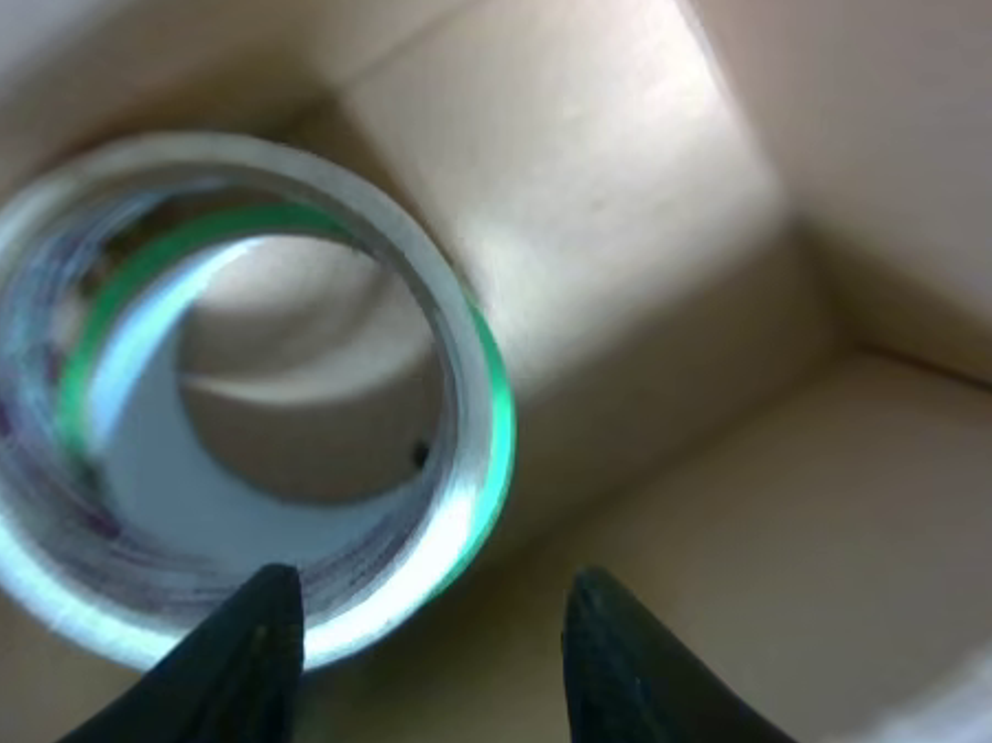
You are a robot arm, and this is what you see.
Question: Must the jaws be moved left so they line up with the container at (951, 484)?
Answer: No

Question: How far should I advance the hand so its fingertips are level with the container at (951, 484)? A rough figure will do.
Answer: 4 cm

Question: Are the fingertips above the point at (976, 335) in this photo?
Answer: No

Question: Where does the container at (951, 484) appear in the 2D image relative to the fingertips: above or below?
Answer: Above

